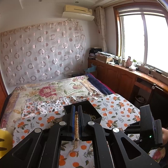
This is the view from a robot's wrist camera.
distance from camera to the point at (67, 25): 1.619 metres.
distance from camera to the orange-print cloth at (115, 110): 0.401 metres.
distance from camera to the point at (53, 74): 1.982 metres.
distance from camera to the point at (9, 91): 1.423 metres.
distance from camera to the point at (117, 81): 1.544 metres.
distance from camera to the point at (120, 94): 1.516 metres.
